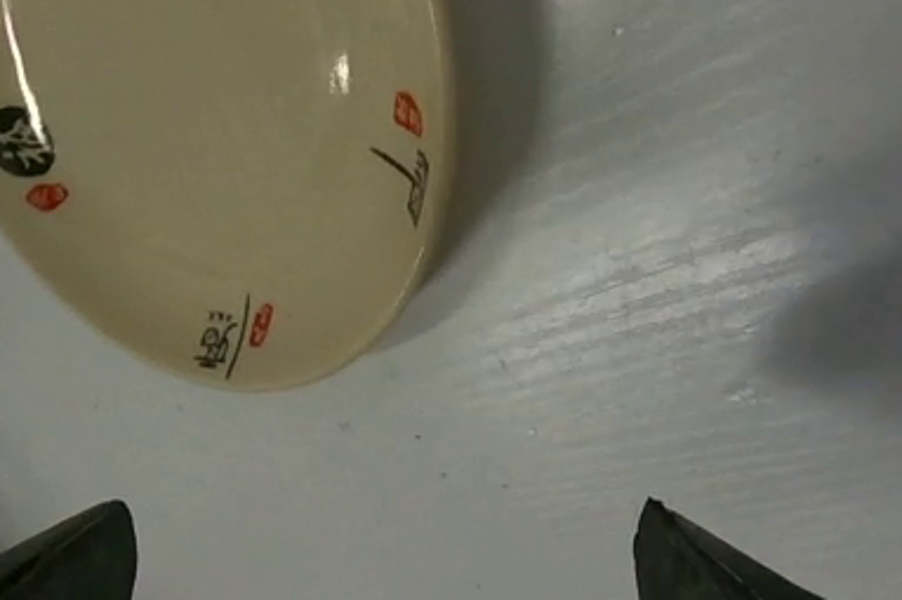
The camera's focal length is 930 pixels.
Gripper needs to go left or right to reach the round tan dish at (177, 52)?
left
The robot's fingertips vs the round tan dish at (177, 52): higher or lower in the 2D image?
lower
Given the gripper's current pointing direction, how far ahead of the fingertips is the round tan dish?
4.0 in
